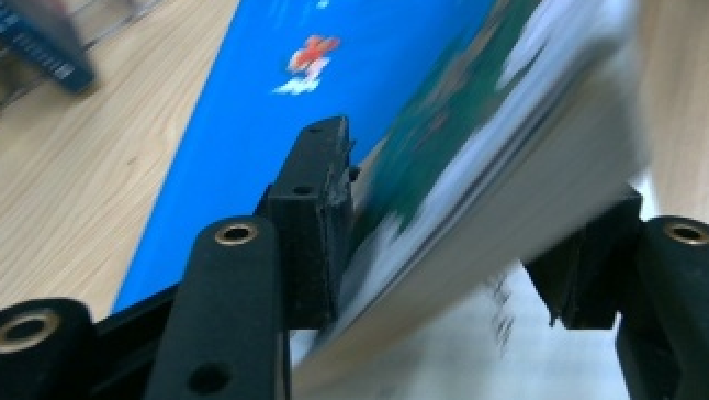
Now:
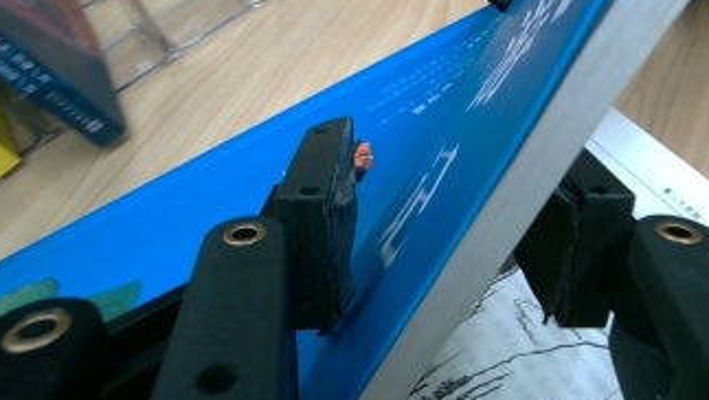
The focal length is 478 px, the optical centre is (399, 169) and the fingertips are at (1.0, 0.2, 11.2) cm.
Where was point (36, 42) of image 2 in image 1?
out of view
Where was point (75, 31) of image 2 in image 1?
out of view
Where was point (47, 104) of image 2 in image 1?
[15, 48]
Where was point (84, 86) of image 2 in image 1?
[52, 32]
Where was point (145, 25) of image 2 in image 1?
out of view
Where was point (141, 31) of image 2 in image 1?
out of view
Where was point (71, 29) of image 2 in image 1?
out of view
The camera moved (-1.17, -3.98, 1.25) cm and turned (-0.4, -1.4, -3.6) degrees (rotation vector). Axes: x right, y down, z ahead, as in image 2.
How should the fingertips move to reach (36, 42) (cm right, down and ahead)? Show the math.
Same point in image 1: out of view, so can't triangulate
Depth by eye ≈ 20.6 cm
Right of the camera ≈ -15.8 cm
Down from the camera ≈ -5.5 cm
From the fingertips = (right, down, depth) - fingertips = (-15.8, -5.5, 20.6) - (1.0, 0.2, 11.2) = (-16.8, -5.7, 9.4) cm
Would the fingertips close on that exact spot? no
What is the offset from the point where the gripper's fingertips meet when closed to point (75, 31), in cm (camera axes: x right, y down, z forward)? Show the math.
Same point in image 1: out of view, so can't triangulate
Depth by eye ≈ 26.9 cm
Right of the camera ≈ -18.4 cm
Down from the camera ≈ -7.9 cm
From the fingertips = (right, down, depth) - fingertips = (-18.4, -7.9, 26.9) - (1.0, 0.2, 11.2) = (-19.4, -8.1, 15.7) cm
Would the fingertips close on that exact spot? no
